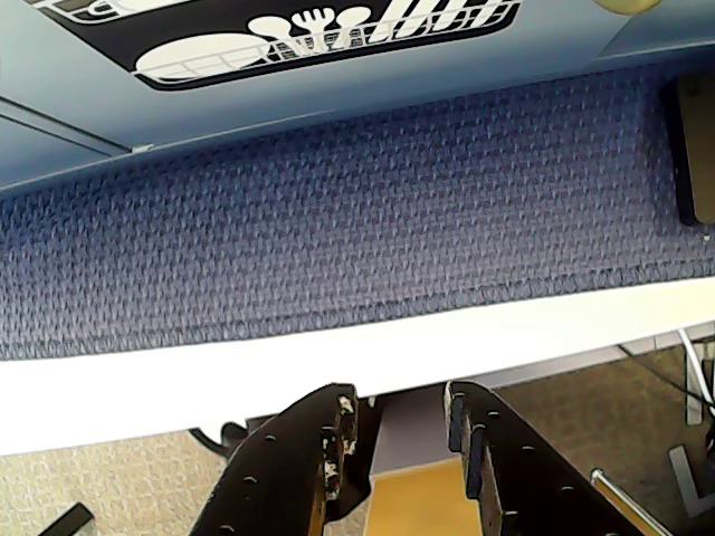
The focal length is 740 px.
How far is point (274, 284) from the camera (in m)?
0.31
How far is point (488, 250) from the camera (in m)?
0.30
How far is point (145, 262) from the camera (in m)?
0.31
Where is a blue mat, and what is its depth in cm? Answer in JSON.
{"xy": [359, 213], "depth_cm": 30.2}
